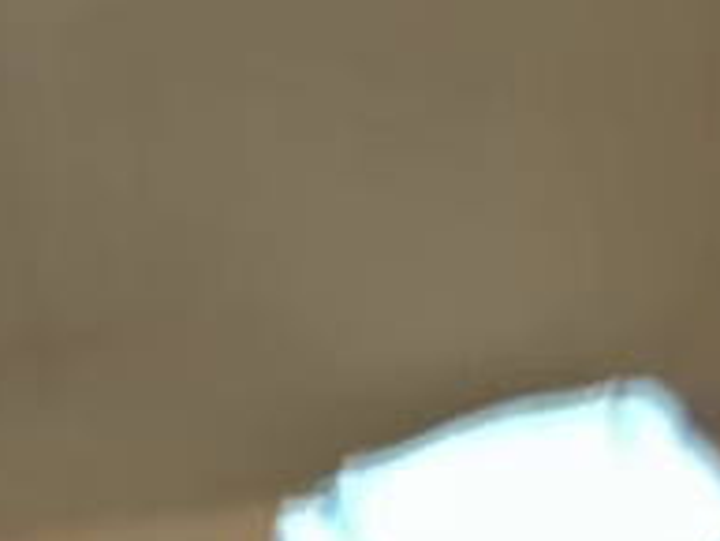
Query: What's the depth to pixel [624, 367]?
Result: 0.927 m
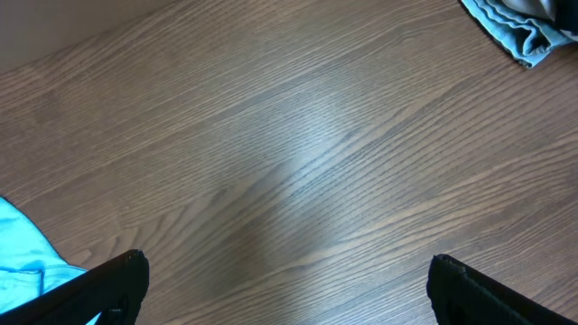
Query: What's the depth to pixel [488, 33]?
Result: 0.388 m
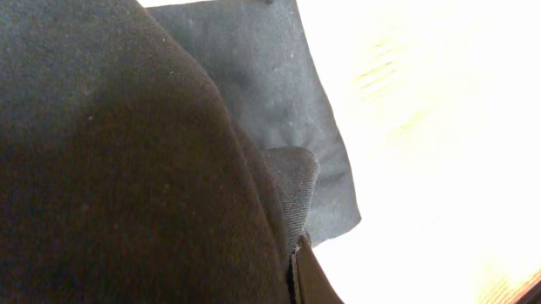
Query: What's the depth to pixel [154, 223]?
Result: 0.067 m
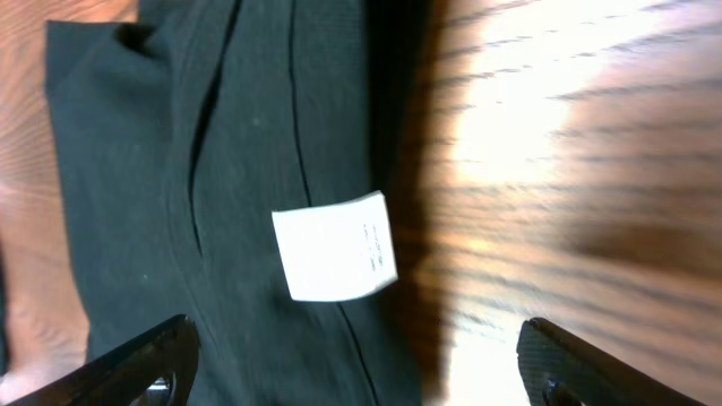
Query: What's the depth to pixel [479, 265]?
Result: 0.132 m
